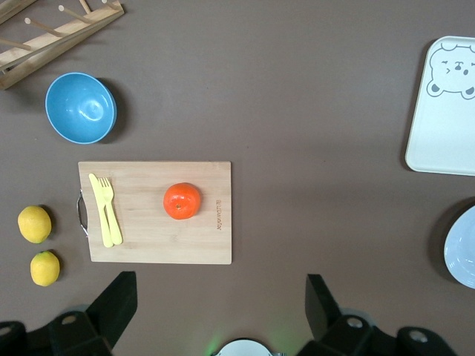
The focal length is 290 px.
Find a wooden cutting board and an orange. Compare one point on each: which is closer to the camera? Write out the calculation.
Wooden cutting board: pixel (156, 236), depth: about 65.1 cm
Orange: pixel (181, 201), depth: about 57.2 cm
Depths: 57.2 < 65.1
Closer to the camera: orange
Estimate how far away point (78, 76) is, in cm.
54.4
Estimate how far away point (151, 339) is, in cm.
72.6
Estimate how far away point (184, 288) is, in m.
0.690
